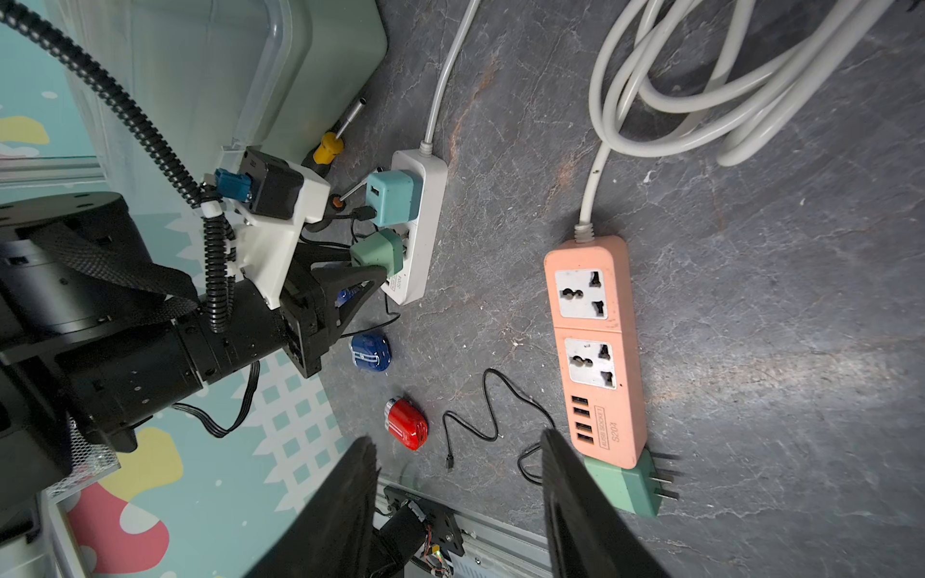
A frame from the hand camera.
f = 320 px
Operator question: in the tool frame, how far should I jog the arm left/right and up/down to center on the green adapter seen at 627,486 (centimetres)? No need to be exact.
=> right by 13, down by 16
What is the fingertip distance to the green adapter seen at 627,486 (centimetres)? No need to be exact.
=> 23
